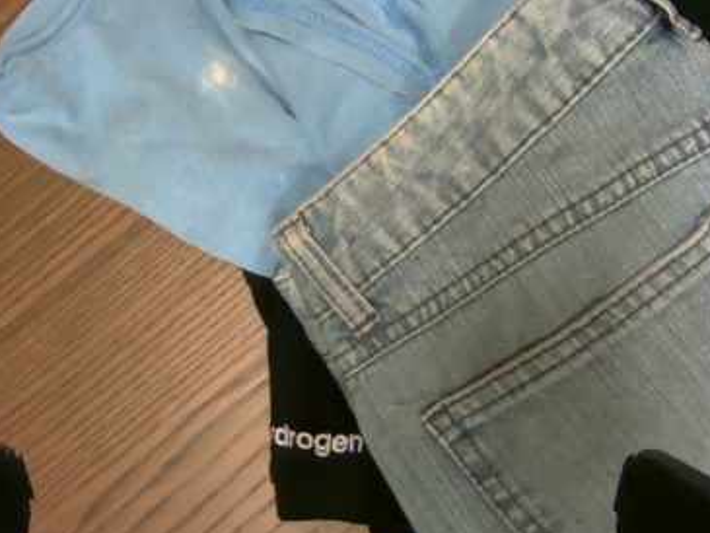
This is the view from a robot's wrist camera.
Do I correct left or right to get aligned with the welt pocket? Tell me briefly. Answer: Easy: right.
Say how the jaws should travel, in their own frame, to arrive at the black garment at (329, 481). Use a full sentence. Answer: The gripper should go 3 mm right, 122 mm down and 125 mm forward.
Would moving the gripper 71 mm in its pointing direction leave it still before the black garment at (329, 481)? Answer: Yes
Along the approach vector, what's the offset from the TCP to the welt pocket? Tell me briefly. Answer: Estimated 111 mm.
